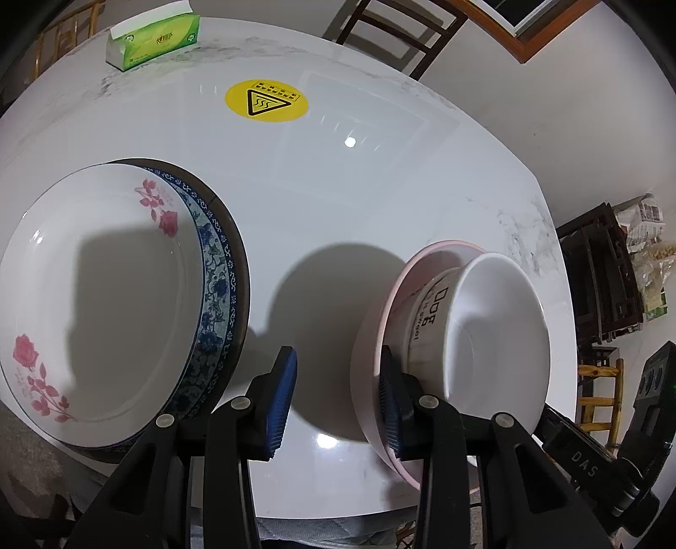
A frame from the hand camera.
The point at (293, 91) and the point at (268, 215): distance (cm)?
19.7 centimetres.

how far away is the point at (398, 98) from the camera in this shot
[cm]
34.5 centimetres.

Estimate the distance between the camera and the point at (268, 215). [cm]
19.0 centimetres.

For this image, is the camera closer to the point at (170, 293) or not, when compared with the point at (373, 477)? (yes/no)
Yes.

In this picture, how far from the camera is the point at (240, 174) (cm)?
19.1 centimetres.

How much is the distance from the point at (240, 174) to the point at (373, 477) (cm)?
26.5 centimetres.

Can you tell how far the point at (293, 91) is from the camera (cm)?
25.2 centimetres.

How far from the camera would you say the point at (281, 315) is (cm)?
17.2 centimetres.

